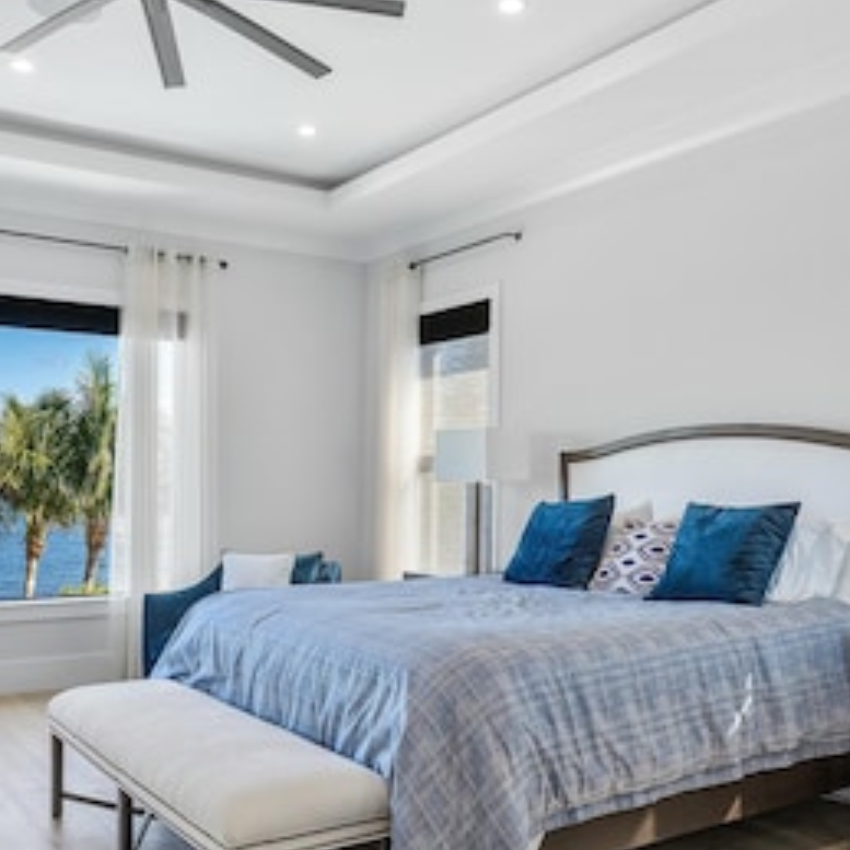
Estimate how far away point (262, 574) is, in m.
5.723
